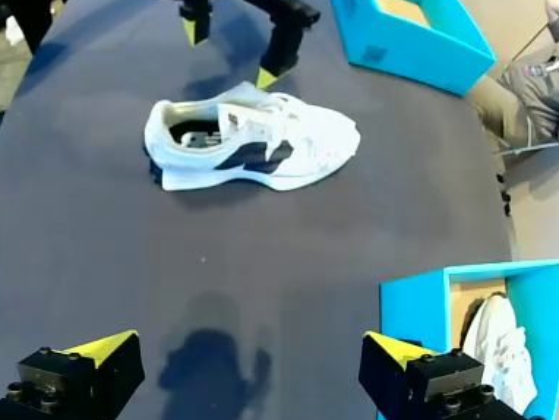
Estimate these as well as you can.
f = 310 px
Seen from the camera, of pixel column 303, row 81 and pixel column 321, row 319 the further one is pixel column 303, row 81.
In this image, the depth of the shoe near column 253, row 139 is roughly 34.3 centimeters.
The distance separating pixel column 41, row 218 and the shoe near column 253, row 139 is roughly 32.2 centimeters.
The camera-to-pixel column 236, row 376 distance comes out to 34.0 centimeters.
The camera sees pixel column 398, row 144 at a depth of 50.1 centimeters.
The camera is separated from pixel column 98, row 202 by 37.1 centimeters.
